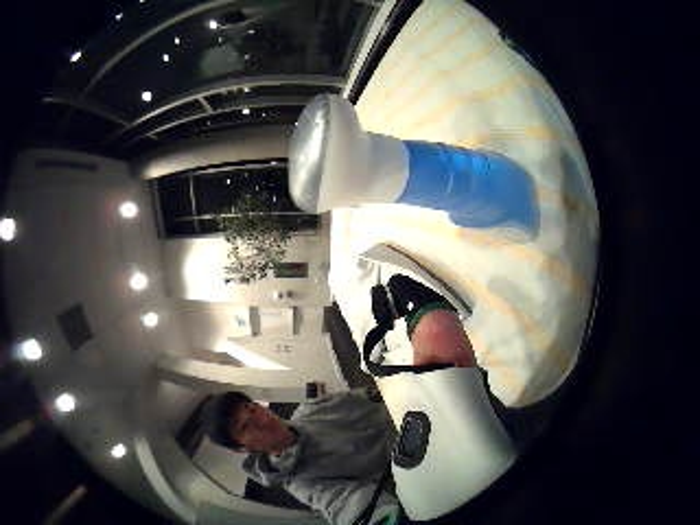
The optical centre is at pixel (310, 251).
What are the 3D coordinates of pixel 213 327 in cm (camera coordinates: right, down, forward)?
(-217.2, 170.3, 324.3)

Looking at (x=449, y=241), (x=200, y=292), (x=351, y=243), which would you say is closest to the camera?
(x=449, y=241)

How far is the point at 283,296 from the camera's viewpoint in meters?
3.43

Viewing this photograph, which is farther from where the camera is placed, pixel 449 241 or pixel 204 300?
pixel 204 300

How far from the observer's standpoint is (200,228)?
318.9 cm

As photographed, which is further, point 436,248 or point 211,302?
point 211,302

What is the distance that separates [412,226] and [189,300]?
4.22m

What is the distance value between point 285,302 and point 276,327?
23.46 inches

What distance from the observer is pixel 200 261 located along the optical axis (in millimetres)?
3095

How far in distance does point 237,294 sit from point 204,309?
2.970ft

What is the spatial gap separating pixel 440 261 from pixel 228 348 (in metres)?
4.33

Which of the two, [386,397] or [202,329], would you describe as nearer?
[386,397]

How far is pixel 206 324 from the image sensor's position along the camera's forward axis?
126.87 inches

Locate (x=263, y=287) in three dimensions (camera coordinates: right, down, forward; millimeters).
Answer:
(-961, 751, 3349)

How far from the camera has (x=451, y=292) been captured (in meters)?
0.20

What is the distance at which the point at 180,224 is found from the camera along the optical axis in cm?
312.6

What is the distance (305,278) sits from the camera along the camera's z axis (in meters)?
3.47

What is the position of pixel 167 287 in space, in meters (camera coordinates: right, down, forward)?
(-3.236, 0.831, 3.033)

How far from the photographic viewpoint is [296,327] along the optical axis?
11.497 feet

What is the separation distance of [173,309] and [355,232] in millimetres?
4356

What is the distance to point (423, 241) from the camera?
272 millimetres

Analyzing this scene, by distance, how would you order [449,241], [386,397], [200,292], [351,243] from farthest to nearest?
[200,292], [351,243], [386,397], [449,241]

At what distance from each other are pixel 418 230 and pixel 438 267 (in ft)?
0.27
